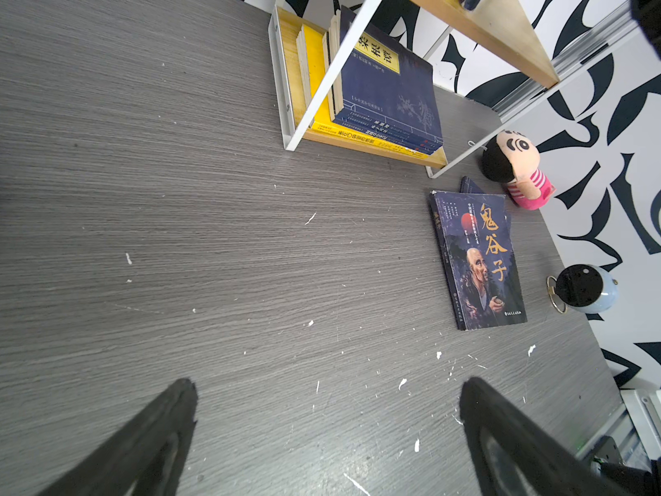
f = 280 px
Would swinging the camera right bring the book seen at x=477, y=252 closer to the middle of the image? -> yes
On a centred gripper, which side is a bumper pad against the book least needed, right or left? -> left
